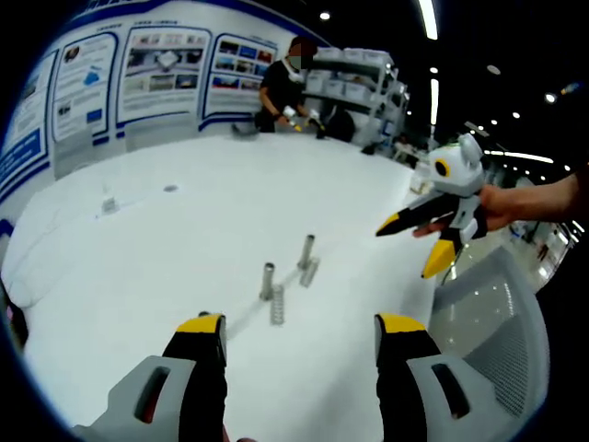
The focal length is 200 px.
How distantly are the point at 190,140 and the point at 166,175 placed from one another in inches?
20.65

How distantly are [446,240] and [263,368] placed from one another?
23.3 cm

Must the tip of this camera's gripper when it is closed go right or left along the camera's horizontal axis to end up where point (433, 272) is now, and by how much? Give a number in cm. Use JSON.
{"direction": "right", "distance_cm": 13.6}

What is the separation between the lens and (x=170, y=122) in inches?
29.48

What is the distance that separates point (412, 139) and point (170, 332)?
253.49 inches

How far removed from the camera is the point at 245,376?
0.478ft

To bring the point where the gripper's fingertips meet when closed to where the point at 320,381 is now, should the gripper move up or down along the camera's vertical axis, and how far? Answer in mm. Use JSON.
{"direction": "down", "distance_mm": 103}

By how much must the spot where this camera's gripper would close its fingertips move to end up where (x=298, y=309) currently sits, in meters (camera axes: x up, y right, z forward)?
(-0.047, -0.002, 0.113)

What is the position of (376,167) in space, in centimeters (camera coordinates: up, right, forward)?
(33.7, 46.1, 103.5)

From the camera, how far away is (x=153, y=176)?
1.482 ft

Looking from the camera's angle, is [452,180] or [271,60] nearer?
[452,180]

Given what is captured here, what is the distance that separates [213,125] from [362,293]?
240.2cm

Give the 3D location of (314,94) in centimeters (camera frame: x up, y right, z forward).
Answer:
(174.7, 22.5, 218.4)

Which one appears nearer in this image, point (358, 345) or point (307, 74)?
point (358, 345)

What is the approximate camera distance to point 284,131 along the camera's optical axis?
4.814 ft

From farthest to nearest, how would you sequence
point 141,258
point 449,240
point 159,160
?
point 159,160 > point 141,258 > point 449,240

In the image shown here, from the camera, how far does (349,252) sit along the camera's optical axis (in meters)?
0.341

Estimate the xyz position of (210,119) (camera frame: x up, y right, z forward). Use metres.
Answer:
(1.242, -1.021, 1.884)

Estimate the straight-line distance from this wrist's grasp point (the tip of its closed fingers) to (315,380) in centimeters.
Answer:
10.9

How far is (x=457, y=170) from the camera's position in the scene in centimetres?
17.7

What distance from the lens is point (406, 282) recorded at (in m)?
0.299

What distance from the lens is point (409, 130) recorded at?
4.676m

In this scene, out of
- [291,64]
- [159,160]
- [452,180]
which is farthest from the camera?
[291,64]

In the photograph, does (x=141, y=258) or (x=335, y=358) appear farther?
(x=141, y=258)

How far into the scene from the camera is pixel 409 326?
7.9cm

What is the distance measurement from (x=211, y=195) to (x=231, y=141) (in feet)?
2.081

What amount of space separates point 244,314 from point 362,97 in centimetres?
259.7
